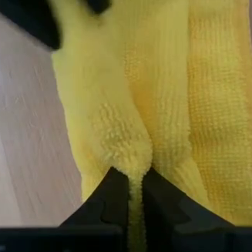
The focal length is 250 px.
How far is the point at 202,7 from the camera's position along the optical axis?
127 mm

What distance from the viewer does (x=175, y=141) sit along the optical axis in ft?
0.336

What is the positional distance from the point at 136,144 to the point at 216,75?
0.183 ft

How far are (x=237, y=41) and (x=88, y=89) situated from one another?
2.98 inches

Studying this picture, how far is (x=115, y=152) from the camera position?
0.308ft

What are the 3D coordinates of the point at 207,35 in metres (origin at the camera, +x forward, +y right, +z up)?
(0.126, 0.040, 0.045)

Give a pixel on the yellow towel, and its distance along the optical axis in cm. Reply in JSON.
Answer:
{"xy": [131, 158], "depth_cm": 9.2}

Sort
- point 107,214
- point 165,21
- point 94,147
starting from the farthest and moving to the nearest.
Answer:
point 165,21, point 94,147, point 107,214

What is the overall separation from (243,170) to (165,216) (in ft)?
0.199

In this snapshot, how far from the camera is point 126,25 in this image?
0.397 feet

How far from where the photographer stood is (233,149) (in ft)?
0.358

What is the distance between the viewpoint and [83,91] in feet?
0.351

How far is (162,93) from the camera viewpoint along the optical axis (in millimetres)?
112

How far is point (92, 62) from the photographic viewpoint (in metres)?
0.111

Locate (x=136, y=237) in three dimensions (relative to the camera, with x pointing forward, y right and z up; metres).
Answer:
(0.082, 0.003, -0.037)

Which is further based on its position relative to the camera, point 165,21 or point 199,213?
point 165,21

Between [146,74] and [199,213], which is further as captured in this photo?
[146,74]

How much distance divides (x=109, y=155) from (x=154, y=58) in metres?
0.052
